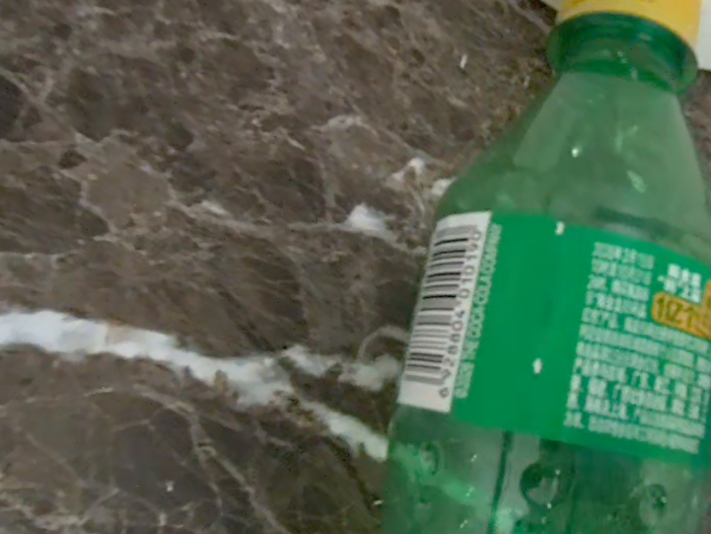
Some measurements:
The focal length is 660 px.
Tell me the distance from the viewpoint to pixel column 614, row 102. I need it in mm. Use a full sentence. The camera's distance to pixel column 614, row 102 comes out to 118 millimeters.
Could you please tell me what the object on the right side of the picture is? A green plastic bottle
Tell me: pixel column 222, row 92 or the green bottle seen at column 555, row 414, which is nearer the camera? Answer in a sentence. Comparing pixel column 222, row 92 and the green bottle seen at column 555, row 414, the smaller distance from the camera belongs to the green bottle seen at column 555, row 414.
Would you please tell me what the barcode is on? The bottle's label
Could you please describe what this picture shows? A green plastic bottle with a yellow cap and a green label lies on a dark brown marble-patterned surface with white veins.
